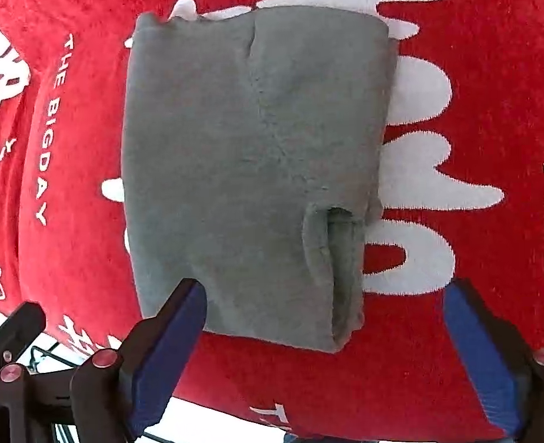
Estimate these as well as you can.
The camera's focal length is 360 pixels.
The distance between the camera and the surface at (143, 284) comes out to 315 mm.
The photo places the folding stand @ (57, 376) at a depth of 80 mm.
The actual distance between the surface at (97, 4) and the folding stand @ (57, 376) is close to 492 mm.
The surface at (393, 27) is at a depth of 275 mm.
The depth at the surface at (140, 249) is 308 mm.
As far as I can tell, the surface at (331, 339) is 226 mm from the camera.
